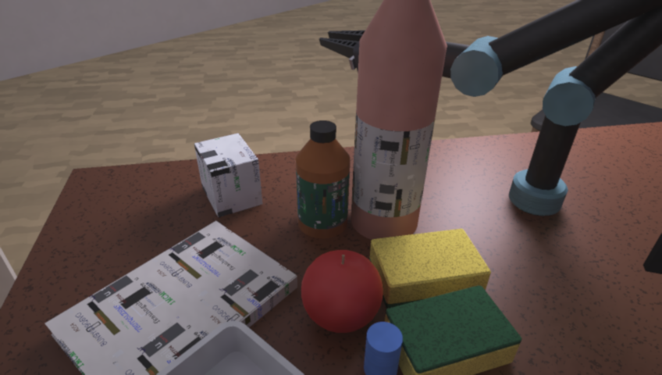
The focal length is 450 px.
Q1. Between the spot at pixel (x=407, y=56) and the bottle at (x=322, y=183), what's closest to the camera?
A1. spot at pixel (x=407, y=56)

Q2. Depth estimate for the spot at pixel (x=435, y=242), please. (Unit: meters) Digits only.
A2. 0.506

Q3. Which of the two, the box at (x=229, y=174) or the cylinder at (x=382, y=349), is further from the camera?
A3. box

Q4. Estimate the camera's range to the spot at pixel (x=406, y=148). (Unit: meters) Digits only.
A4. 0.480

Q5. In this picture, how far from the camera is the spot at pixel (x=394, y=23)? (Unit: meters) Digits only.
A5. 0.420

Q6. Of the two, the sponge at (x=453, y=334) and the spot at pixel (x=272, y=228), which is closest to the camera?
A6. sponge at (x=453, y=334)

Q7. distance camera the spot at pixel (x=444, y=93)
(Unit: meters) Digits only.
A7. 2.780

Q8. What is the depth value of the spot at pixel (x=101, y=357)? (Unit: meters) Digits only.
A8. 0.403

